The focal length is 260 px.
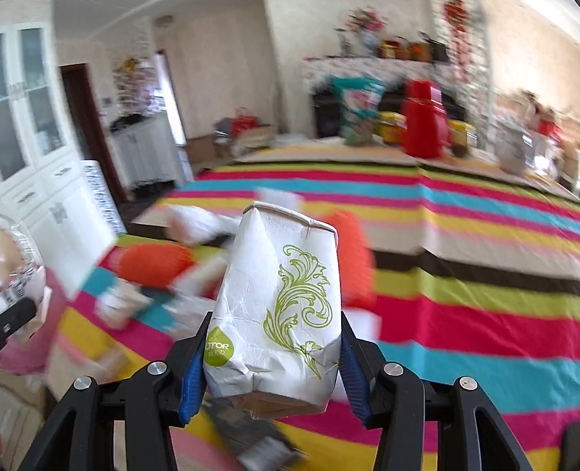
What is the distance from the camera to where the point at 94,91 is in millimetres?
2225

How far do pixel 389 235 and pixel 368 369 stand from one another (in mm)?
337

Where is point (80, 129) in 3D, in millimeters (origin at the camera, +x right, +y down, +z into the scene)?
(-2487, -1363, 2220)

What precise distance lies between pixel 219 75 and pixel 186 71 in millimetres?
572

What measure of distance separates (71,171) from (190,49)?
10.048 feet

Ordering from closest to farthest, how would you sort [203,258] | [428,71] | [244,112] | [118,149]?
1. [203,258]
2. [428,71]
3. [118,149]
4. [244,112]

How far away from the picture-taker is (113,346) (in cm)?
21.9

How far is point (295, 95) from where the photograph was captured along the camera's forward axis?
2456 millimetres

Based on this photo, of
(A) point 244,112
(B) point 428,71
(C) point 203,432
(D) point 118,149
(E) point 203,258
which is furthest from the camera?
(A) point 244,112

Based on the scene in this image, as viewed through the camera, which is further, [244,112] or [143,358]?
[244,112]

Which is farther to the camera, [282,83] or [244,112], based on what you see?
[244,112]

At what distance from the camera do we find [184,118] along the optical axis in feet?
12.590

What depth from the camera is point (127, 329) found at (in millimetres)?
279

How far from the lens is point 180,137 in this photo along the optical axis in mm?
3946

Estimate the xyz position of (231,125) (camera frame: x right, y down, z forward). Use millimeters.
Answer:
(-875, -1722, 3742)

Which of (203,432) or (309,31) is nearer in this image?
(203,432)

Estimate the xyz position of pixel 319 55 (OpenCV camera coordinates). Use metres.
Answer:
(0.320, -1.839, 2.203)

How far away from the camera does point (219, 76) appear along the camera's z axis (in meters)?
3.446

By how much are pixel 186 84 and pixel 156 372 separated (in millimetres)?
4555

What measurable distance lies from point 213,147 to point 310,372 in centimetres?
420.1

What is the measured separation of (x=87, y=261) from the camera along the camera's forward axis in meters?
1.529

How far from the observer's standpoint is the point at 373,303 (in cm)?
27.7

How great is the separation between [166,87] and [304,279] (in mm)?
4514
